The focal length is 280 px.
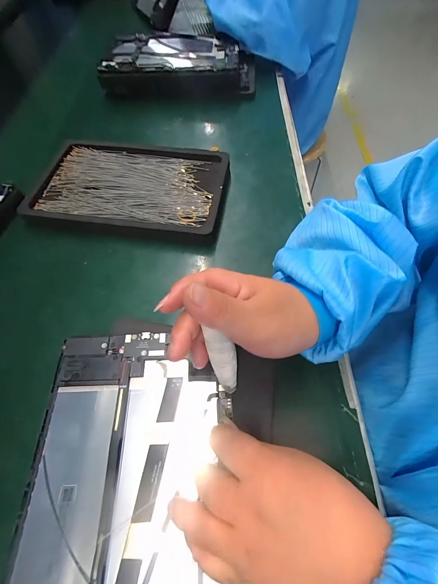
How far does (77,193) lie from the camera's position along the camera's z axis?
14.35 inches

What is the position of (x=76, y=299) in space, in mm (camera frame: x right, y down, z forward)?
(-159, 9, 309)

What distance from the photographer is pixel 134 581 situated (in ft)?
0.562

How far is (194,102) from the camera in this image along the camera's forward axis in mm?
470

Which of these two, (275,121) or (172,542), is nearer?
(172,542)

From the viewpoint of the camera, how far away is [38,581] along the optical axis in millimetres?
173

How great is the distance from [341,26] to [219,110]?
0.413 m

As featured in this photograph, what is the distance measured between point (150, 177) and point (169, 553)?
14.75 inches

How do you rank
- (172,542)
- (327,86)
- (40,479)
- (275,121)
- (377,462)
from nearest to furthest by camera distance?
(172,542), (40,479), (377,462), (275,121), (327,86)

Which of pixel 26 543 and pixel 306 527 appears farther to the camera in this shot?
pixel 26 543

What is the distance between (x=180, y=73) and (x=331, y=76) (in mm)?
471

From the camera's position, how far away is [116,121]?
506 millimetres

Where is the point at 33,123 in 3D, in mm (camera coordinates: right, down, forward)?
(-618, -560, 920)

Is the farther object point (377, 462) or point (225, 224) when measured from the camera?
point (225, 224)

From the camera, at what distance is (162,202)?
34.7cm

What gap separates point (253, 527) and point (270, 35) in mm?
666

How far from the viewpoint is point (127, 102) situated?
0.488 m

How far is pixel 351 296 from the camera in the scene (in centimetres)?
19.0

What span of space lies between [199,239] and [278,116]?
1.047 ft

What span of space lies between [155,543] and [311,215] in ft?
0.901

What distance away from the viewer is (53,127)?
931 millimetres

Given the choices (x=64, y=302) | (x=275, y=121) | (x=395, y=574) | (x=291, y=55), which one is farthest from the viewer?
(x=291, y=55)

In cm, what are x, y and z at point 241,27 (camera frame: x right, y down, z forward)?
(3.8, -46.0, 48.1)
